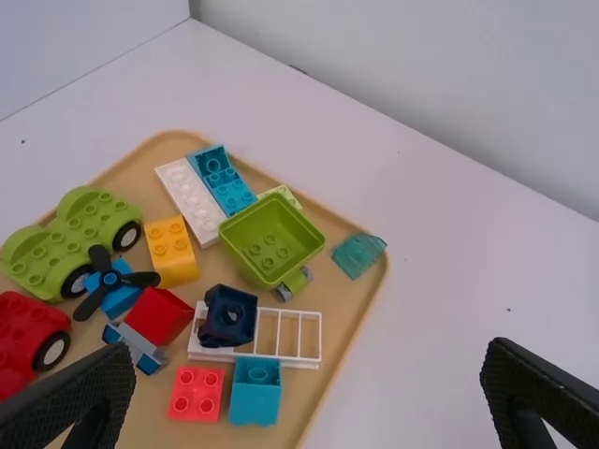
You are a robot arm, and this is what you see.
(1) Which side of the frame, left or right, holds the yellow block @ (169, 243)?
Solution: left
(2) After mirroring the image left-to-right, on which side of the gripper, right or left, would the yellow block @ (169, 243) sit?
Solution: right
